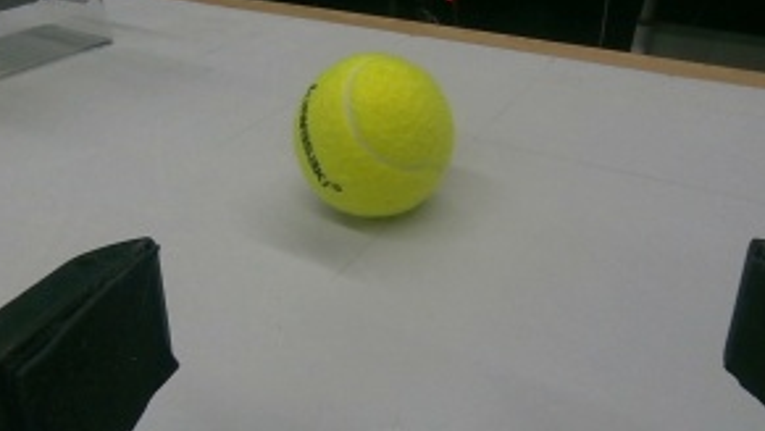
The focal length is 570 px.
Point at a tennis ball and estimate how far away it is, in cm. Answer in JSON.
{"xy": [374, 127], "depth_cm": 20.7}
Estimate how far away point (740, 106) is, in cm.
34.1
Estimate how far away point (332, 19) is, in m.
0.530
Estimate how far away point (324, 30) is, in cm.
47.5
